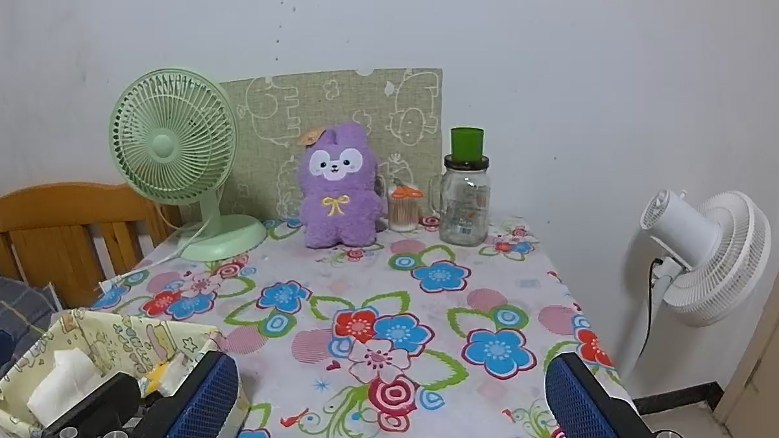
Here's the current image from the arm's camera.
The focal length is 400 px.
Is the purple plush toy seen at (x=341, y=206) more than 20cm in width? No
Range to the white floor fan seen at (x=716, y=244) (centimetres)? 57
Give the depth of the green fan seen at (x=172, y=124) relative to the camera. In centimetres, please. 50
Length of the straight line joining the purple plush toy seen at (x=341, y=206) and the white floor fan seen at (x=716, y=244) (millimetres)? 701
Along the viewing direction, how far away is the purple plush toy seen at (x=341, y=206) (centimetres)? 64
